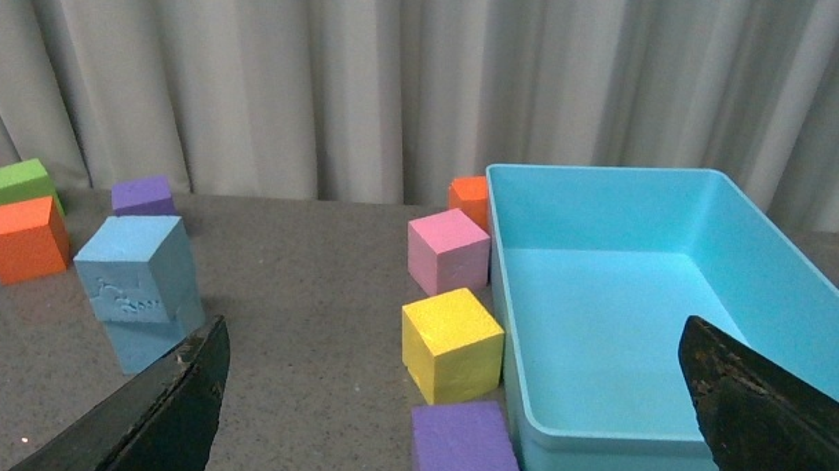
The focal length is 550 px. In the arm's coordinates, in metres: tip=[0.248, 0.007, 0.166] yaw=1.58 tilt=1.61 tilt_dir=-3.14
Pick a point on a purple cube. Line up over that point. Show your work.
Purple cube: pixel (466, 462)
Where the gripper would land: below the image
Offset right in the image ~ 0.025 m
Offset up in the image ~ 0.137 m
Image right, in the arm's axes = (cos(yaw), sin(yaw)) = (cos(1.58), sin(1.58)) = (-0.009, 1.000)
Image up, in the arm's axes = (-sin(yaw), cos(yaw)) = (-1.000, -0.009)
Move = offset right * image right + offset up * image up = 0.025 * (-0.009, 1.000) + 0.137 * (-1.000, -0.009) = (-0.137, 0.024) m
Target = tip + move = (0.248, 0.007) + (-0.137, 0.024) = (0.111, 0.031) m
Length of the move = sqrt((-0.137)**2 + 0.024**2) = 0.139 m
Already lined up (within 0.02 m)? 0.139 >= 0.02, so no
